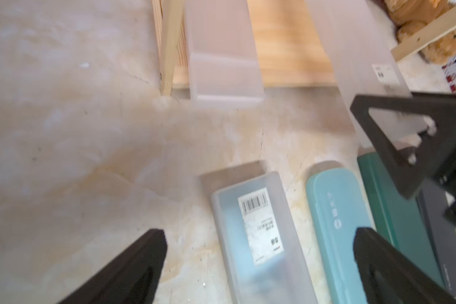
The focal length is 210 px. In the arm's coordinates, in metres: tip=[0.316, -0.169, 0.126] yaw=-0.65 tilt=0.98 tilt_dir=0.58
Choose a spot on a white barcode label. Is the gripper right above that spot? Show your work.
White barcode label: at (262, 233)
Spot straight below the gripper: (203, 231)
Gap right in the picture ~ 0.048 m
Gap up in the picture ~ -0.001 m
Picture right, in the arm's axes = (cos(yaw), sin(yaw)) = (cos(-0.65), sin(-0.65)) = (0.796, -0.605)
Picture up, in the arm's axes = (-sin(yaw), cos(yaw)) = (0.605, 0.796)
Move = gap right * picture right + gap up * picture up = 0.048 * (0.796, -0.605) + (-0.001) * (0.605, 0.796) = (0.038, -0.030) m
Target = tip + move = (0.316, -0.169) + (0.038, -0.030) = (0.354, -0.199) m
Distance to move = sqrt(0.038**2 + (-0.030)**2) = 0.048 m
Lined up (within 0.02 m)? 0.048 >= 0.02, so no
